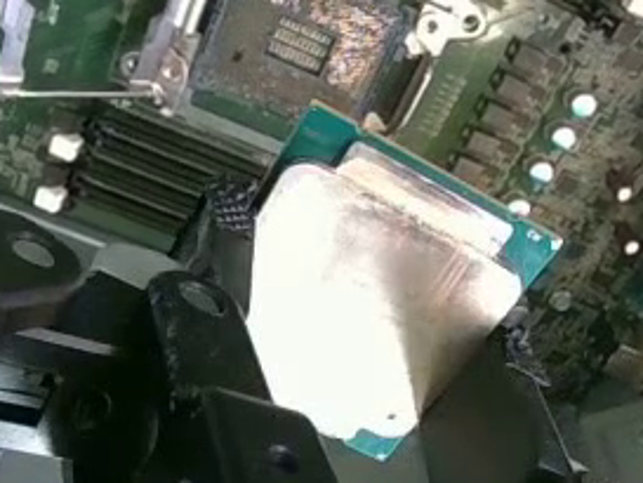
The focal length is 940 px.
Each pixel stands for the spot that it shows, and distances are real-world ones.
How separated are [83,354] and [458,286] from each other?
0.203 ft

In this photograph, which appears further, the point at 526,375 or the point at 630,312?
the point at 630,312

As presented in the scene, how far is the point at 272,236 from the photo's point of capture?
0.138 meters

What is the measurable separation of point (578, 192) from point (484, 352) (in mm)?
207

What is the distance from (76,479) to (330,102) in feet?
0.739

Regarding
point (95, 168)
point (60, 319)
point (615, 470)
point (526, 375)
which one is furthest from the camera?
point (95, 168)

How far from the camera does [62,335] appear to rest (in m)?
0.103

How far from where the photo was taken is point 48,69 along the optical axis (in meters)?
0.315

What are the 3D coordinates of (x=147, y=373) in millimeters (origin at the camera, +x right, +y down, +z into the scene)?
(-20, 15, 103)

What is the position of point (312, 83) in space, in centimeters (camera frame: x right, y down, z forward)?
(-0.3, -5.1, 31.4)

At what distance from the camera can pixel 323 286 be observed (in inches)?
5.55

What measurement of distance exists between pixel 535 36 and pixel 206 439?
0.828 ft

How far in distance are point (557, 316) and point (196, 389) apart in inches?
11.29

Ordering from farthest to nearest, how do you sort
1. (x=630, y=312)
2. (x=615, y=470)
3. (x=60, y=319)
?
(x=630, y=312) > (x=615, y=470) > (x=60, y=319)

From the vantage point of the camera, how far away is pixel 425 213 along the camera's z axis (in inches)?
5.64

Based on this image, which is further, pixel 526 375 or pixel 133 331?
pixel 526 375

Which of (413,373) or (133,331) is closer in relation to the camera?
(133,331)

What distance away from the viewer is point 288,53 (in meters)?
0.310

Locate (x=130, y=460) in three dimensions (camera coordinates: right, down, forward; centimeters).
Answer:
(-2.1, 2.4, 10.2)

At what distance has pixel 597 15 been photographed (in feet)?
0.988

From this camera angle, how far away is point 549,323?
36.2 cm

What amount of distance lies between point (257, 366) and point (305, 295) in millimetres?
38

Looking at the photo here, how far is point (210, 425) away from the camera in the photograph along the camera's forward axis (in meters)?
0.086
